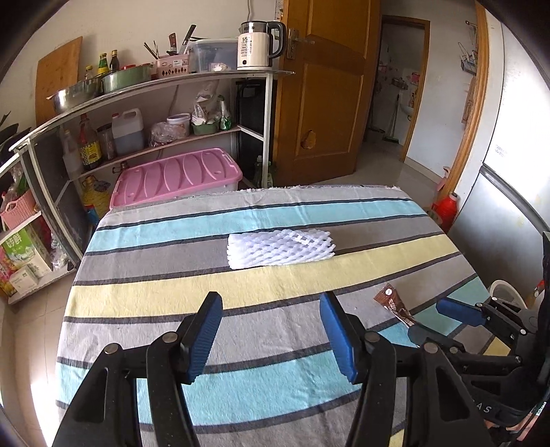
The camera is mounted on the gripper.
Next, the distance between the wooden door at 323,89 and the sachet at 393,304. [cm] Return JSON.
Answer:
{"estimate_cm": 120.3}
how far is it the pink storage box at 177,175 to the striped tablecloth at 172,289
[cm] Return JSON.
Answer:
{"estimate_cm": 69.5}
How far into the scene is the sachet at 393,304, counting from the camera, in cm? Return JSON.
Answer:
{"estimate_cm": 17.7}
What's the range from the camera to the pink storage box at 177,175, in cm? Return JSON.
Answer:
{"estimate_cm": 75.3}
Does the wooden door at 323,89 fall at a range of less than 40 centimeters from the camera? Return JSON.
Answer:
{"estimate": false}
Determine the distance from the surface at 380,115 to the surface at 319,365. [cm] Return JSON.
Answer:
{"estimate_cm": 358.1}
Which is nearest the camera out of the surface at 234,369 and the surface at 147,264? Return JSON.
Answer:
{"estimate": "surface at 234,369"}
How far away from the viewer does the striped tablecloth at 172,289 sit, in cm? Return JSON.
Answer:
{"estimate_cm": 19.6}
